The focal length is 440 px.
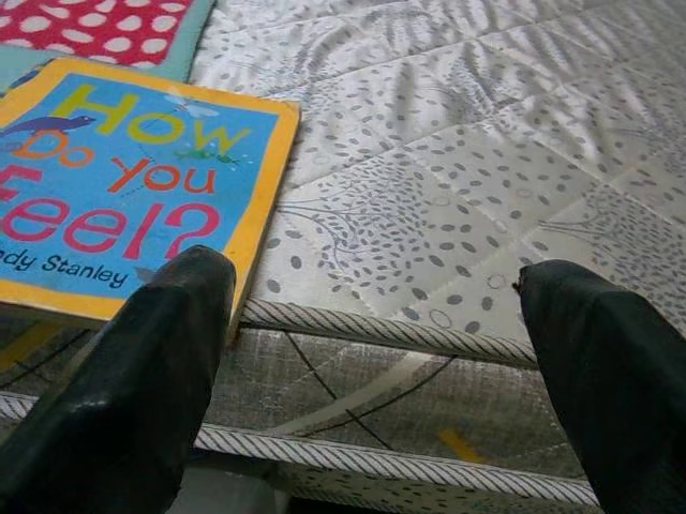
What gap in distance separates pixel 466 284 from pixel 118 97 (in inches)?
9.21

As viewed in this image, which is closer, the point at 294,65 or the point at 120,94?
the point at 120,94

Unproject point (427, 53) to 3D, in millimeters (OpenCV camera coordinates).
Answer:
(73, -178, 387)

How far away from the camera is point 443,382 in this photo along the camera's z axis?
0.637ft

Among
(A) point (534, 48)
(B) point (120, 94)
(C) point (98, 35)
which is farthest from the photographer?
(A) point (534, 48)

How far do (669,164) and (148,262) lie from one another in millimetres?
352

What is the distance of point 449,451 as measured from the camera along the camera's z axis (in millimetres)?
210

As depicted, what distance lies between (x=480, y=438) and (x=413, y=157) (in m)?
0.170

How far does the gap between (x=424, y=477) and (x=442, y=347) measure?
2.69 inches

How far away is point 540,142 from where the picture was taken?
0.314 m

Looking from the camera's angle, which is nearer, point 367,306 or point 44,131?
point 367,306

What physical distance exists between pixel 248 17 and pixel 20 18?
6.67 inches

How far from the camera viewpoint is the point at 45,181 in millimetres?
211

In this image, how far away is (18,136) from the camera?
228 millimetres

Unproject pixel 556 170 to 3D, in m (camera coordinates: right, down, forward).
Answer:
(0.143, -0.056, 0.294)

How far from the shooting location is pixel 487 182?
27.6cm

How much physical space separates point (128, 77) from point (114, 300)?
178mm

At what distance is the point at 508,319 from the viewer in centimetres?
20.8

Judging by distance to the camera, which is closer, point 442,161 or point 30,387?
point 30,387

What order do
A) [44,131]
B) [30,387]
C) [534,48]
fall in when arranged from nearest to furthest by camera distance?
[30,387] → [44,131] → [534,48]

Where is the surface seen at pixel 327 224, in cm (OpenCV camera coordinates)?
(-0.9, -1.5, 23.5)

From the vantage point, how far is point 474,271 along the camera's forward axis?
22.5cm

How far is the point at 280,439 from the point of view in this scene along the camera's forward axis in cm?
20.9
